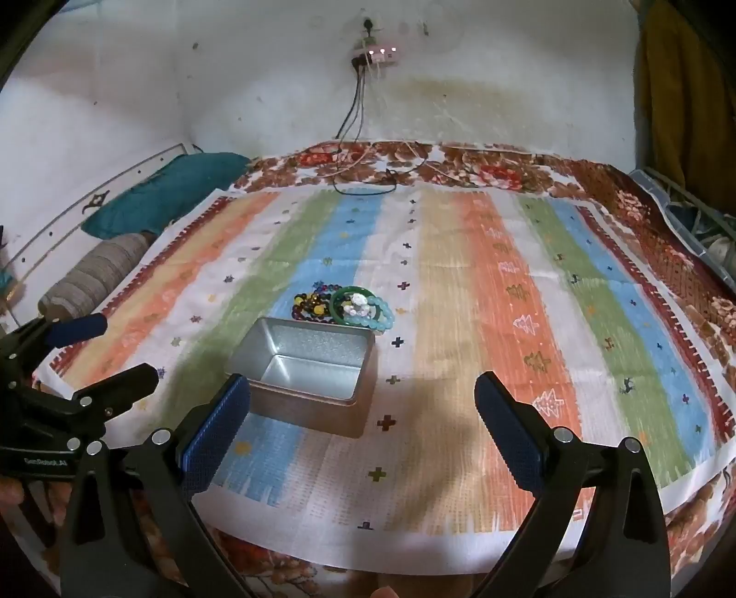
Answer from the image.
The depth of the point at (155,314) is 43 cm.
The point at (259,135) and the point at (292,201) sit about 57 cm from each other.
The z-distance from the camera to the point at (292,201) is 77 cm.
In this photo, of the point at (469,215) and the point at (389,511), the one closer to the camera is the point at (389,511).
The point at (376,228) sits 59 cm from the camera.
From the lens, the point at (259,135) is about 102 cm away.
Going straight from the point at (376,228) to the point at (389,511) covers 52 cm.
